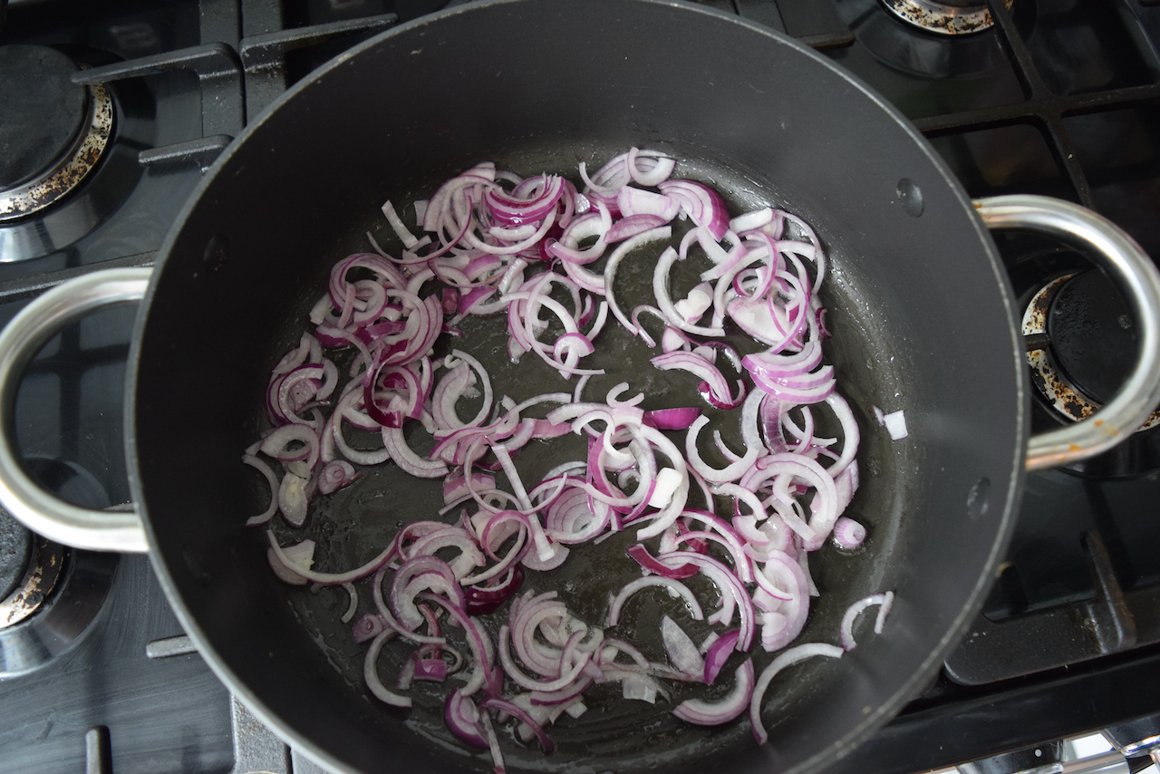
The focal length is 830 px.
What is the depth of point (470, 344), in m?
0.390
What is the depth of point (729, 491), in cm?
37.0
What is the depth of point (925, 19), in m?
0.393
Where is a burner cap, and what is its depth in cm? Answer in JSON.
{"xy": [1092, 335], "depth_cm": 33.8}
